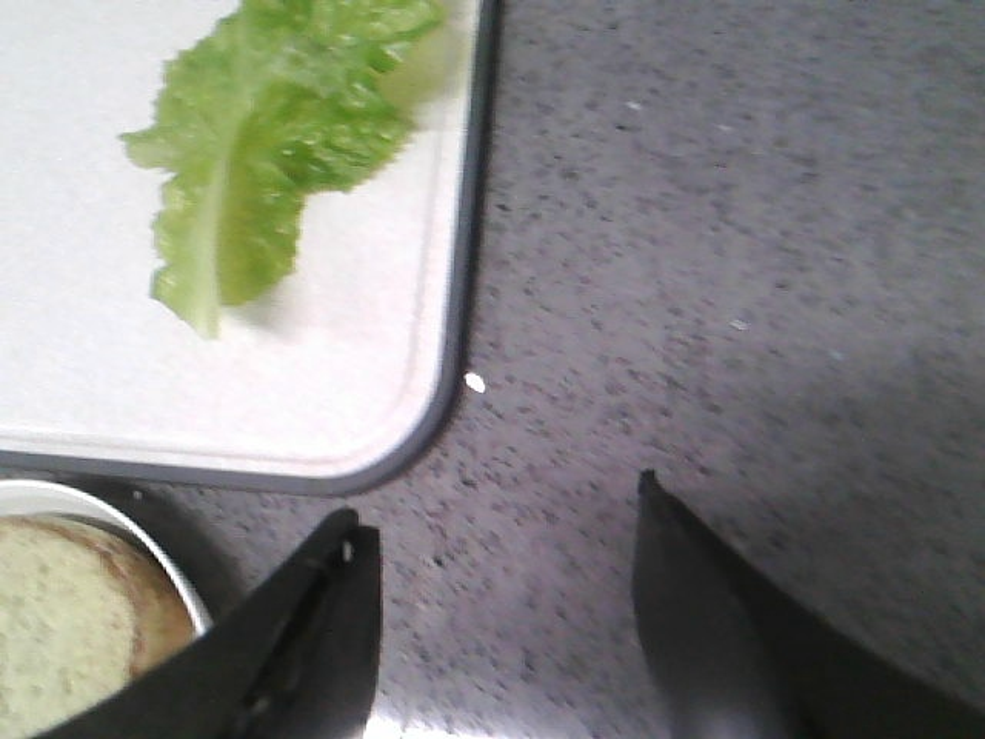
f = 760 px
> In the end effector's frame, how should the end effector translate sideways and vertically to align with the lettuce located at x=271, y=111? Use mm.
The gripper should go 82 mm to the left and 55 mm up.
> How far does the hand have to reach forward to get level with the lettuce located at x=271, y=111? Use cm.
18.8 cm from the fingertips.
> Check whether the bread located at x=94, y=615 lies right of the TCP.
nope
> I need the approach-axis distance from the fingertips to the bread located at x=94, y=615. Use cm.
I'd say 8.3 cm.
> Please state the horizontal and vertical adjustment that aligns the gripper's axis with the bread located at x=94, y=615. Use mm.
In the gripper's frame, pointing the fingers straight at the bread located at x=94, y=615 calls for a shift of 118 mm to the left and 79 mm down.
